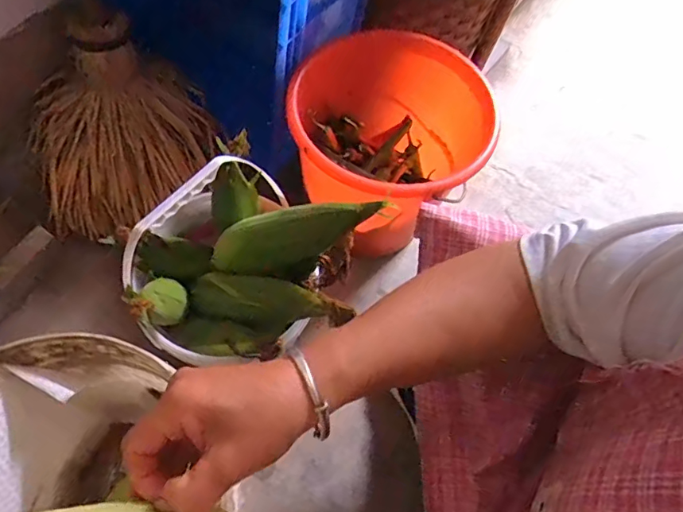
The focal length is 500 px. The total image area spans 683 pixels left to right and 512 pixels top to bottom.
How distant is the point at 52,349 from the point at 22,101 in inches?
23.50

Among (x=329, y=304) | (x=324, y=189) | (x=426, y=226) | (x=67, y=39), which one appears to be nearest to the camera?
(x=426, y=226)

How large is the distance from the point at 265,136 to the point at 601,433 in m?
0.778

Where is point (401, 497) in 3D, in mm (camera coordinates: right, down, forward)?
(91, 365, 759)

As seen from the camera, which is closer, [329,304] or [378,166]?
[329,304]

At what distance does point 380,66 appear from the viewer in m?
0.835

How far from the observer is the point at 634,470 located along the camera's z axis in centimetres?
27.0

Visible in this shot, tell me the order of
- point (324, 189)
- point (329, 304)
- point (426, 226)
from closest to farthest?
point (426, 226)
point (329, 304)
point (324, 189)

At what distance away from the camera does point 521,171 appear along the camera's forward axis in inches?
41.12

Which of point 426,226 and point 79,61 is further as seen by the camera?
point 79,61

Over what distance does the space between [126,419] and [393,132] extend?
655 mm

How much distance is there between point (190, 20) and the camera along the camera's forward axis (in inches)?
31.39

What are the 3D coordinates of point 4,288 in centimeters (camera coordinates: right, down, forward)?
(-53.2, 5.1, 75.1)

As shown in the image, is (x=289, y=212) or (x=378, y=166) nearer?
(x=289, y=212)

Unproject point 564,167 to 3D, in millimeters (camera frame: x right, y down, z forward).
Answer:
(460, -183, 1058)

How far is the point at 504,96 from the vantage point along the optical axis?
45.10 inches

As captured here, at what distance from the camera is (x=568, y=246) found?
1.100 ft

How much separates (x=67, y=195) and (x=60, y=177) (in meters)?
0.035

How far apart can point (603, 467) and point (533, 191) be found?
0.807 meters

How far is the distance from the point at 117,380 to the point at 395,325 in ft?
1.261

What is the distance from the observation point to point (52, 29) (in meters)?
0.793

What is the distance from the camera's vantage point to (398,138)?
93.4 cm

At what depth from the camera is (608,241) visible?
324mm
